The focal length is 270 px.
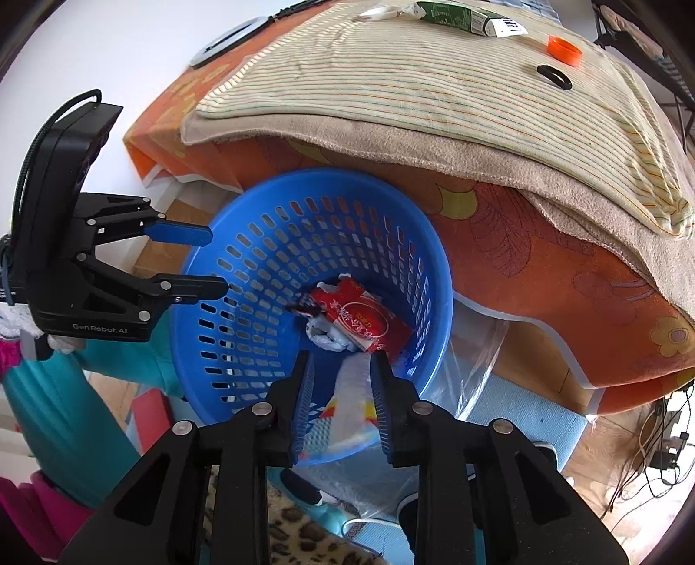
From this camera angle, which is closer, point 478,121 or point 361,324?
point 478,121

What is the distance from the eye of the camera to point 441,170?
13.8cm

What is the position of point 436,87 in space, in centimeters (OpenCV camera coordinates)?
(7.3, -15.5, 15.3)

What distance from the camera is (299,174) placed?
9.16 inches

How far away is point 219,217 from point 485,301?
29.6cm

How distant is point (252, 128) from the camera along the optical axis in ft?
0.65

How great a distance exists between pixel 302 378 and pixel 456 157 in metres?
0.15

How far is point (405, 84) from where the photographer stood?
0.534ft

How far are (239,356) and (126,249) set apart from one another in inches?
28.71

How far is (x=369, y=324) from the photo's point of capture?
1.245 ft

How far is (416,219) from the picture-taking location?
0.19 m

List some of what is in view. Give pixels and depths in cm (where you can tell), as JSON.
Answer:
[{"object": "pale wrapper", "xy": [354, 404]}, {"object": "cloth-covered worktop", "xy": [521, 260], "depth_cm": 17.3}, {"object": "orange cap", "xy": [564, 50]}, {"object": "green tube", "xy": [460, 17]}, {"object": "black ring", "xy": [554, 77]}]

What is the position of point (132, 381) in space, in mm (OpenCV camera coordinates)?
(-331, 146, 308)

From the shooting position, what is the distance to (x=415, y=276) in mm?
254

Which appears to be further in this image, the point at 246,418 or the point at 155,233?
the point at 155,233

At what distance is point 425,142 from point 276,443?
0.17m

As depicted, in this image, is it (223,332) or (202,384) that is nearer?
(202,384)

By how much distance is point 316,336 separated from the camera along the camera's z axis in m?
0.41
